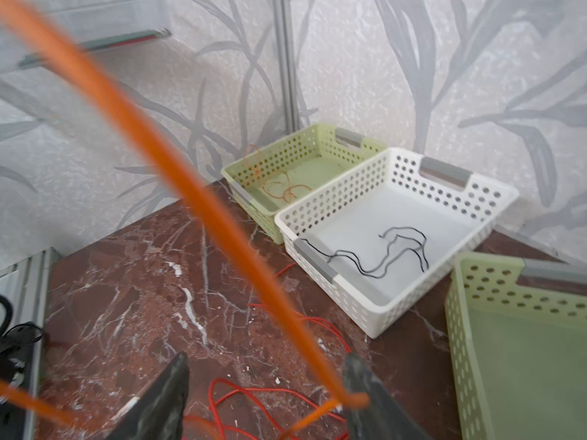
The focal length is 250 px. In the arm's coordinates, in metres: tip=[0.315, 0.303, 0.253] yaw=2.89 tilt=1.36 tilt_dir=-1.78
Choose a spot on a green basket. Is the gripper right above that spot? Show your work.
Green basket: at (537, 343)
Spot straight below the gripper: (260, 363)
Offset right in the image: about 0.282 m
Offset up in the image: about 0.095 m
Image right, in the arm's axes = (cos(yaw), sin(yaw)) = (cos(2.89), sin(2.89)) = (-0.969, 0.249)
Image up, in the arm's axes = (-sin(yaw), cos(yaw)) = (-0.249, -0.969)
Move = offset right * image right + offset up * image up = 0.282 * (-0.969, 0.249) + 0.095 * (-0.249, -0.969) = (-0.297, -0.022) m
New position = tip + move = (0.315, 0.303) + (-0.297, -0.022) = (0.018, 0.281) m
Distance to move = sqrt((-0.297)^2 + (-0.022)^2) = 0.298 m
Lined up (within 0.02 m)? 0.298 >= 0.02, so no
